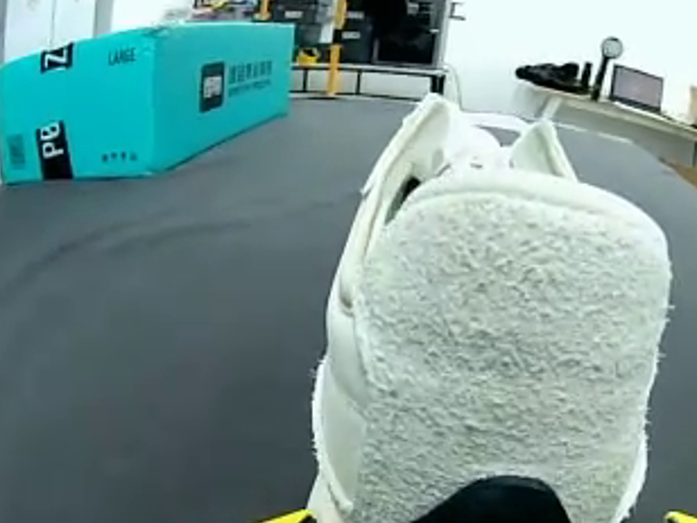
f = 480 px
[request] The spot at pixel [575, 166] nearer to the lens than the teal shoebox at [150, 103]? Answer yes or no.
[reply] No.
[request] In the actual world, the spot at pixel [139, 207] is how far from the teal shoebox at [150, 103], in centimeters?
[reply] 12.0
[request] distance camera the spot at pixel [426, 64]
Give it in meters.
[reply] 2.651
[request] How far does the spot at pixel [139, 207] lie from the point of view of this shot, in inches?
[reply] 15.5
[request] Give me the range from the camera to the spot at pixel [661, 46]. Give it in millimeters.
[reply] 2445
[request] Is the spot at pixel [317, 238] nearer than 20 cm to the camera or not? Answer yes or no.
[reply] No.
